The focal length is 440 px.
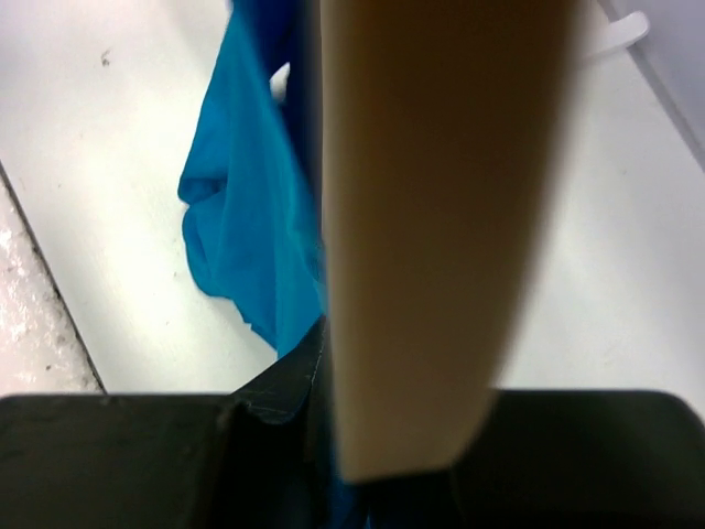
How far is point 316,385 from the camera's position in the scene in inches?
3.42

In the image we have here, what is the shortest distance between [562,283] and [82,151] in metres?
0.534

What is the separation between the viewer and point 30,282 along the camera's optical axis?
426 mm

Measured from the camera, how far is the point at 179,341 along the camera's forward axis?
0.431 m

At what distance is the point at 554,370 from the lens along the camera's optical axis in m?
0.459

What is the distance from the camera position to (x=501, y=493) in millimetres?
29

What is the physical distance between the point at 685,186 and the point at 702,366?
0.207m

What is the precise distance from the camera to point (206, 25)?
484 millimetres

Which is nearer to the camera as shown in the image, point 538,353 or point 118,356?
point 118,356

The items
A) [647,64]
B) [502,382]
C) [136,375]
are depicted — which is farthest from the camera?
[647,64]

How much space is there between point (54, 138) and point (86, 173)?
5.2cm

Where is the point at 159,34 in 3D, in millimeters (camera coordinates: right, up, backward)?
(-211, 253, -477)

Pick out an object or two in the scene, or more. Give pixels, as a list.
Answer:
- hanger (430, 220)

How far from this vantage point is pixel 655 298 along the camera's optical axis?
0.482 metres

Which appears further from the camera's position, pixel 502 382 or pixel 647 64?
pixel 647 64

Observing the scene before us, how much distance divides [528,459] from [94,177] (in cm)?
51.2

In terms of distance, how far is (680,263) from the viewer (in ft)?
1.611

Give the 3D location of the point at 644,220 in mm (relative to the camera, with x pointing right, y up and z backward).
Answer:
(342, 48, -495)
